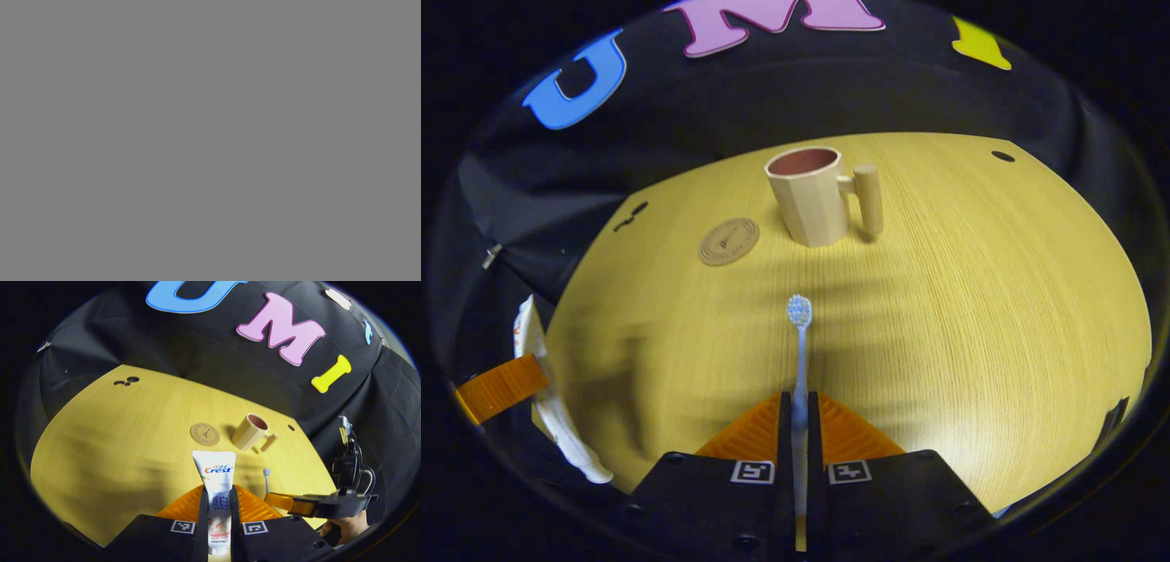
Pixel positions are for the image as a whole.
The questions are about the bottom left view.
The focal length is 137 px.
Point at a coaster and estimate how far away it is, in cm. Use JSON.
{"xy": [205, 434], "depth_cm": 39.7}
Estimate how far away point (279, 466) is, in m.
0.437
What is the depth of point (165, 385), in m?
0.505
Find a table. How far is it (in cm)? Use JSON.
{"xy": [118, 440], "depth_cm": 24.9}
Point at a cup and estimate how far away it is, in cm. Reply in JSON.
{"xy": [250, 431], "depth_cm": 37.7}
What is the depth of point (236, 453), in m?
0.400
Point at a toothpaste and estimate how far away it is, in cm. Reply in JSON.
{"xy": [216, 491], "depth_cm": 12.2}
